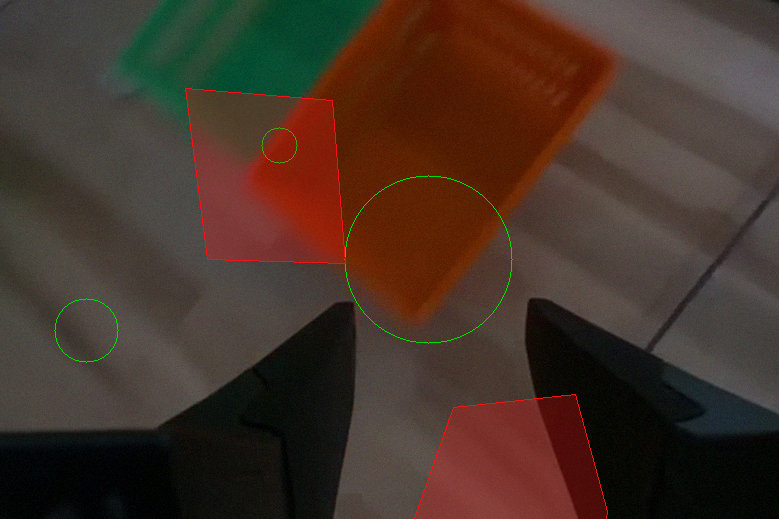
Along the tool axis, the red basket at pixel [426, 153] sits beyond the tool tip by 21 centimeters.
